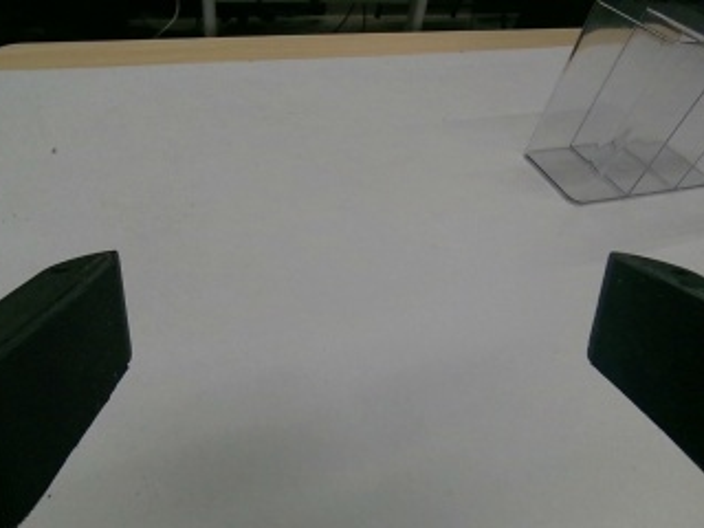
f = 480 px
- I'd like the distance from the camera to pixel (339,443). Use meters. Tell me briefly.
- The camera is separated from pixel (339,443) by 0.180 m.
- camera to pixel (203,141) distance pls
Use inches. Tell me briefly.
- From where the picture was taken, pixel (203,141) is about 11.8 in away.
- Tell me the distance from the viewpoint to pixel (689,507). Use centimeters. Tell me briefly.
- From where the picture was taken, pixel (689,507) is about 18.4 cm away.
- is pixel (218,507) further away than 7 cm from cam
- Yes.
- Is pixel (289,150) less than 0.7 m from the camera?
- Yes.
